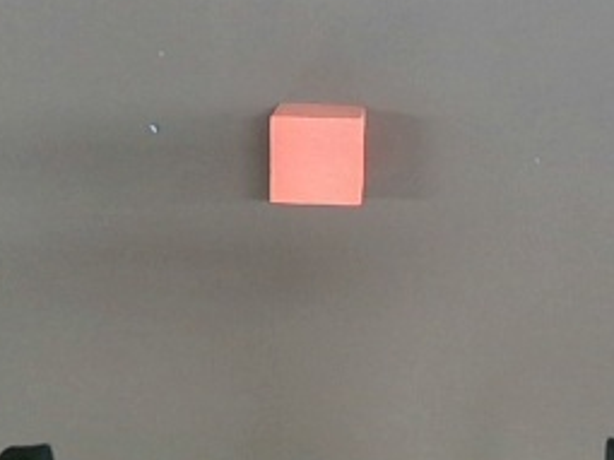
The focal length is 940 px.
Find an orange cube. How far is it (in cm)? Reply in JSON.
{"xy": [316, 138], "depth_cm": 62.5}
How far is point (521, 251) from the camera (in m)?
0.700
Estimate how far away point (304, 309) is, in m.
0.709
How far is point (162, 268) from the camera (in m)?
0.704
